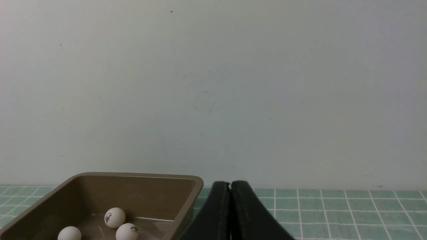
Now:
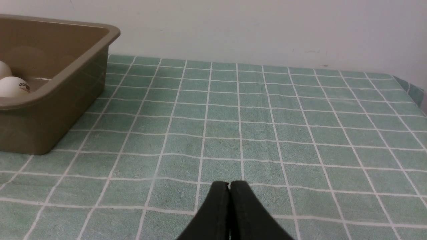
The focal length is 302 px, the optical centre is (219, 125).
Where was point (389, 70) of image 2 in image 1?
out of view
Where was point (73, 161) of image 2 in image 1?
out of view
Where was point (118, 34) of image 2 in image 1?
[202, 184]
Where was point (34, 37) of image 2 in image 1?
[142, 188]
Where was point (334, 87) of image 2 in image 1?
[391, 211]
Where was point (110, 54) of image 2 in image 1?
hidden
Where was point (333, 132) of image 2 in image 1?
out of view
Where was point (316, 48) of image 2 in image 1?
[368, 173]
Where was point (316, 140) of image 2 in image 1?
out of view
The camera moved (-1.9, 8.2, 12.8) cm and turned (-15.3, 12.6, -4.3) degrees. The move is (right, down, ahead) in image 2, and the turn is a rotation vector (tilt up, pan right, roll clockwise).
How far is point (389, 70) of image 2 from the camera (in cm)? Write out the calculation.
Match in image 1: out of view, so can't triangulate
Depth by eye ≈ 58.5 cm
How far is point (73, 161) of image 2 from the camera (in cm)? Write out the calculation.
Match in image 1: out of view, so can't triangulate
Depth by eye ≈ 34.0 cm
